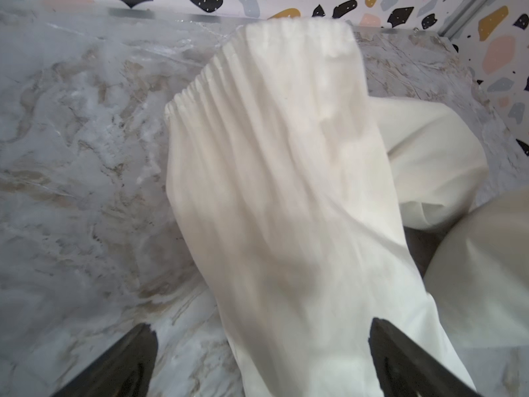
so is the cloth at 506,272 left of the tool tip or what
A) No
B) Yes

A

how far ahead of the gripper tips is the cloth at 506,272 along its axis
A) 0.065 meters
B) 0.141 meters
C) 0.306 meters
D) 0.662 meters

A

